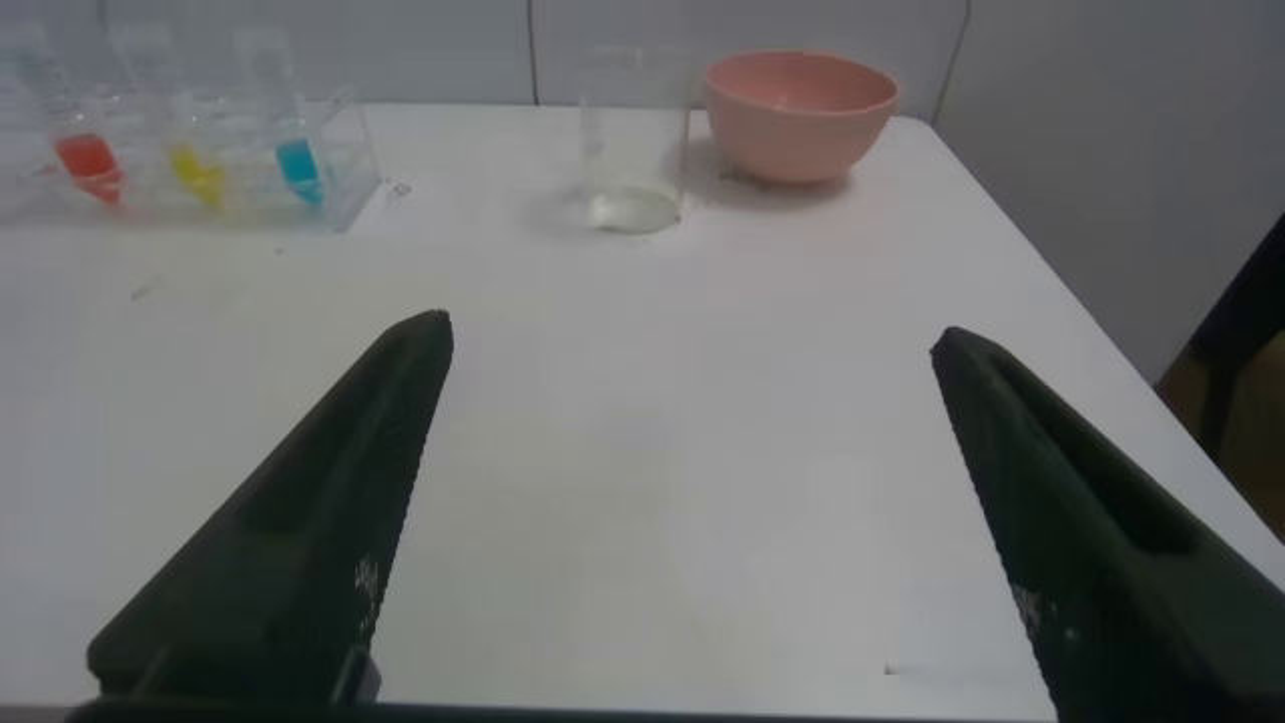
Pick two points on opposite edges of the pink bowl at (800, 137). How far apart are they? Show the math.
Real span: about 12.7 cm
Edges: (709, 116), (888, 116)
Span in pixels = 888 - 709 = 179 px
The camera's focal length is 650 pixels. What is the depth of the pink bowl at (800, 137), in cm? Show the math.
Distance from the camera = focal length * real span / span in pixels = 650 * 12.7 / 179 = 46.1 cm
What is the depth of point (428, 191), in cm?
50.6
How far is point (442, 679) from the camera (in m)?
0.23
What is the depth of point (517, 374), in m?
0.35
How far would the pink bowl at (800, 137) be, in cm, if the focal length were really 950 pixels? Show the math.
Distance from the camera = focal length * real span / span in pixels = 950 * 12.7 / 179 = 67.4 cm
